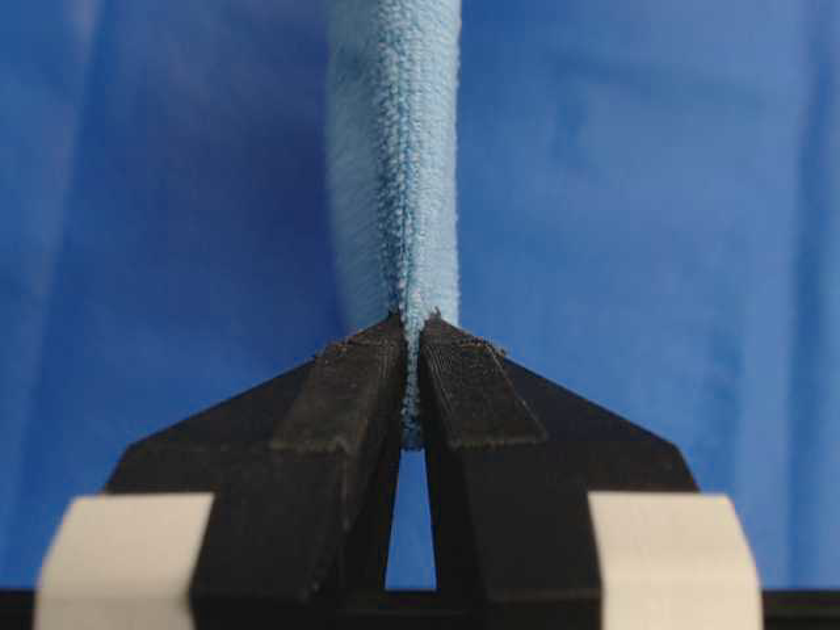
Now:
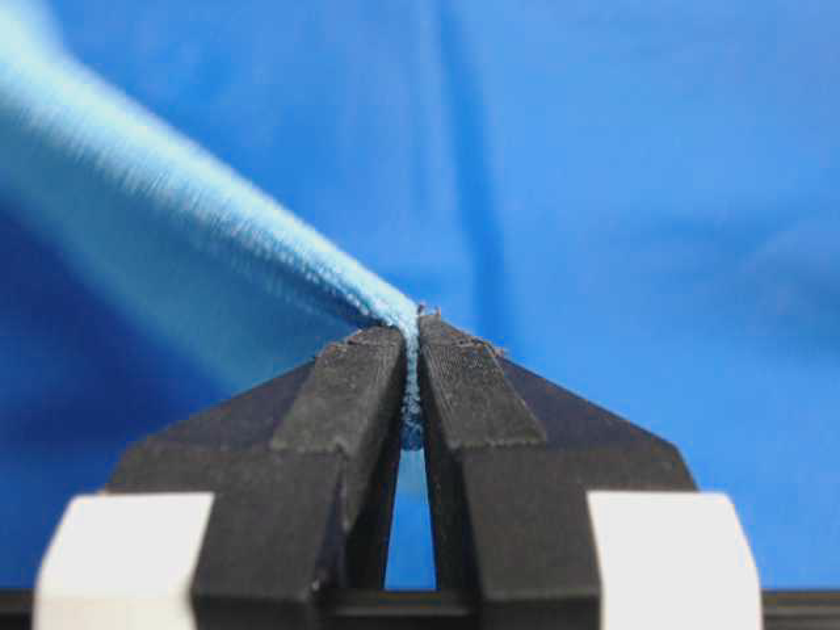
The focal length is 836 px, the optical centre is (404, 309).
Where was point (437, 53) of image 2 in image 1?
out of view
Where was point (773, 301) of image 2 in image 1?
out of view
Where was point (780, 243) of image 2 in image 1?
out of view
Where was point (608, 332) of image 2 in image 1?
out of view
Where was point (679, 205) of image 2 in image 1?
out of view
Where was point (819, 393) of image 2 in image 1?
out of view
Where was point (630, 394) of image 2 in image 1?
out of view
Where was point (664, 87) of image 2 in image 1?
out of view
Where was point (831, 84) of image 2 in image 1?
out of view
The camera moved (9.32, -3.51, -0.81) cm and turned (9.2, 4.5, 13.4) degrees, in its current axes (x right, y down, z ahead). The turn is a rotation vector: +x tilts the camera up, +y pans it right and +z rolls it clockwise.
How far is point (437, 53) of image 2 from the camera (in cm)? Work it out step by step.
Match in image 1: out of view, so can't triangulate
Depth by eye ≈ 38.4 cm
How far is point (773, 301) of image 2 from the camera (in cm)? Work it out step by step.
Match in image 1: out of view, so can't triangulate
Depth by eye ≈ 34.4 cm
